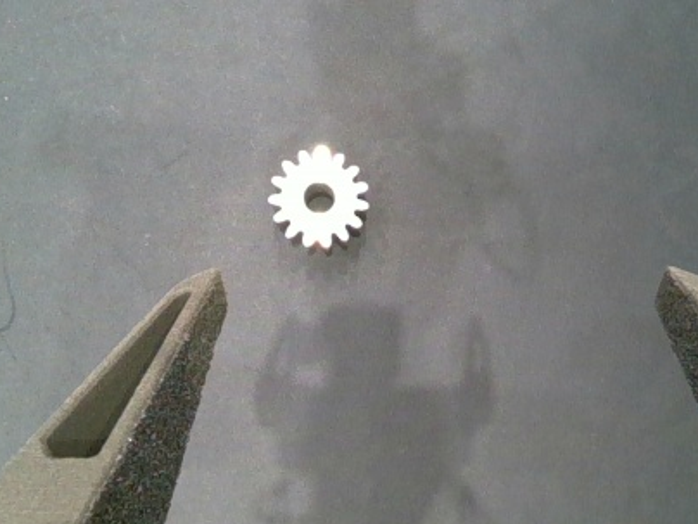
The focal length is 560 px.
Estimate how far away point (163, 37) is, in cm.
30.2
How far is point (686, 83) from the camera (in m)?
0.333
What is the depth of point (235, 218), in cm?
30.7
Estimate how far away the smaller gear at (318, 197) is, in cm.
28.6
